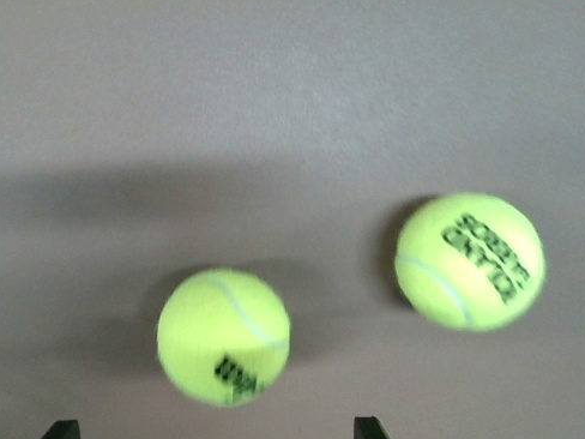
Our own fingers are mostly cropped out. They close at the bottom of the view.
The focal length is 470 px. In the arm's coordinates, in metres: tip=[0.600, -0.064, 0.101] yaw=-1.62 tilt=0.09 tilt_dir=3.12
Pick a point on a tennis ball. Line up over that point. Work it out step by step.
Tennis ball: at (223, 323)
Spot straight below the gripper: (223, 368)
Gap right in the picture ≈ 0.000 m
Gap up in the picture ≈ 0.020 m
Picture right, in the arm's axes = (cos(yaw), sin(yaw)) = (cos(-1.62), sin(-1.62)) = (-0.049, -0.999)
Picture up, in the arm's axes = (-sin(yaw), cos(yaw)) = (0.999, -0.049)
Move = gap right × picture right + gap up × picture up = 0.000 × (-0.049, -0.999) + 0.020 × (0.999, -0.049) = (0.020, -0.001) m
Goal = tip + move = (0.600, -0.064) + (0.020, -0.001) = (0.620, -0.065) m
Distance to move = √(0.020² + (-0.001)²) = 0.02002 m
Lined up before the move (within 0.02 m)? 0.02002 ≥ 0.02, so no
